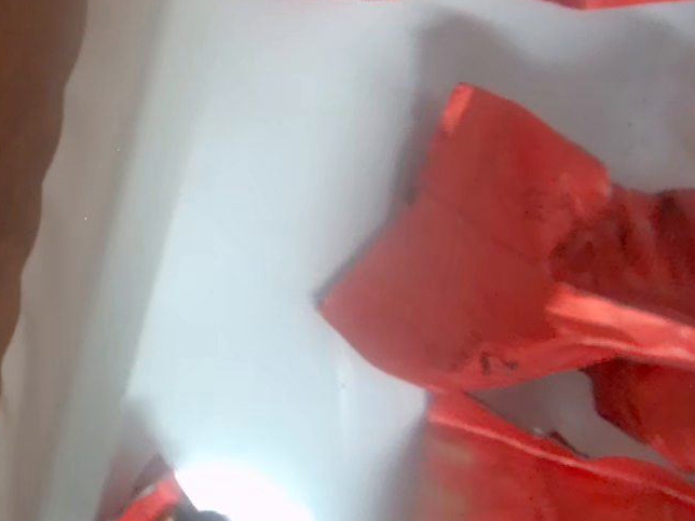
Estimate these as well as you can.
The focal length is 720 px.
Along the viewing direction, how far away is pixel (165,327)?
5.7 inches.
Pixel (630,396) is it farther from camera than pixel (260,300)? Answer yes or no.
Yes.
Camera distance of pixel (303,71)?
5.6 inches.
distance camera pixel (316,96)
5.7 inches.
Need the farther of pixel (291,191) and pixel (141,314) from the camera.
Pixel (291,191).
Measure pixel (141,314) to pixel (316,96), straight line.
3.4 inches.
